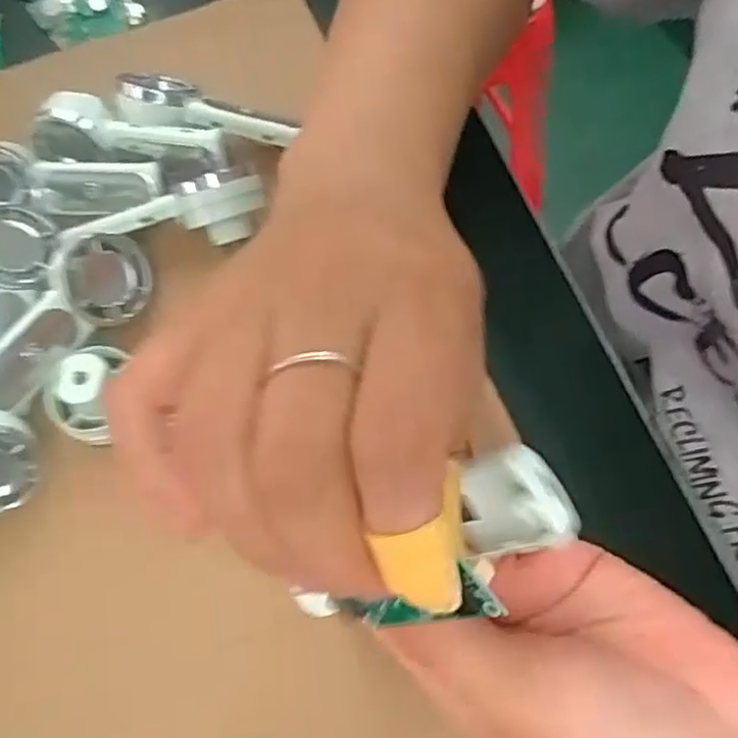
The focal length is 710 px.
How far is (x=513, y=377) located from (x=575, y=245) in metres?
0.095

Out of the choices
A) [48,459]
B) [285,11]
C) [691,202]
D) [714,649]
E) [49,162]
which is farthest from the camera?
[285,11]

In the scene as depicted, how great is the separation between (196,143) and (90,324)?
0.099 meters

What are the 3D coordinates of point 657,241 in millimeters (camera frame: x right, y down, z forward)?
(100, -44, 254)

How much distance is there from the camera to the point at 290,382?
5.26 inches

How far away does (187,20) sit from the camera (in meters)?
0.401

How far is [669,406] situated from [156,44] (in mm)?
330

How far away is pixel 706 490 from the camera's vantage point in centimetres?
28.2

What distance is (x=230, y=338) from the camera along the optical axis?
0.477 feet

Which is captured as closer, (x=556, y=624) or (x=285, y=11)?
(x=556, y=624)

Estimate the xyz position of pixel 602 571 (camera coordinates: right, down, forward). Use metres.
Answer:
(0.071, 0.062, 0.219)

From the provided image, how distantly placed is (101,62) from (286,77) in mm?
104

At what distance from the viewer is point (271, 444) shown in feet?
0.427

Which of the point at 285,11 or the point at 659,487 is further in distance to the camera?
the point at 285,11

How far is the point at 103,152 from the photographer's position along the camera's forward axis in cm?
33.9

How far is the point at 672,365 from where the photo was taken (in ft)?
0.957

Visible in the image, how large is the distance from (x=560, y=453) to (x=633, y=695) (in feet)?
0.423

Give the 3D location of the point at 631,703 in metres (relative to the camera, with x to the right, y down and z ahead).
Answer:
(0.066, 0.085, 0.181)

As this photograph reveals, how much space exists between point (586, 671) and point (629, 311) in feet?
0.537

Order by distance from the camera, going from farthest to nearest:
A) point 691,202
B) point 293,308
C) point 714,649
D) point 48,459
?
point 48,459 > point 691,202 > point 714,649 > point 293,308

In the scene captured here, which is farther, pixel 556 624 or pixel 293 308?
pixel 556 624

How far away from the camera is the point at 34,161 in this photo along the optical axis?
327mm

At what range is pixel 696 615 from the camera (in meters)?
0.204
